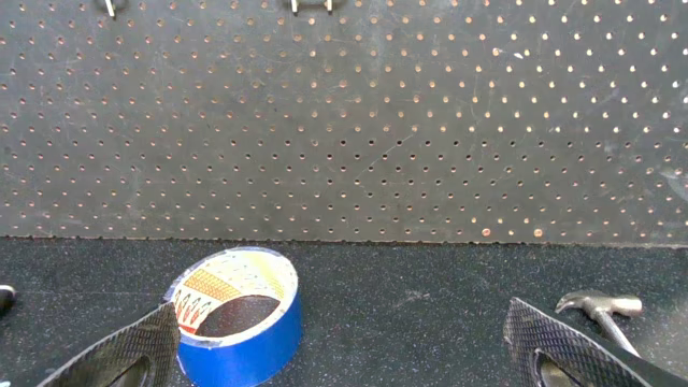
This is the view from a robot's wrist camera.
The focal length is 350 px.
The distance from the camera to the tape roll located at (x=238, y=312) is 29cm.
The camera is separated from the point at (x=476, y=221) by 35cm.
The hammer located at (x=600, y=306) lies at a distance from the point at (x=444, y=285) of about 12cm.
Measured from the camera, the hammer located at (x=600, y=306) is 27cm away.
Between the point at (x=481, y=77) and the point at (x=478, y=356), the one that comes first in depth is the point at (x=478, y=356).
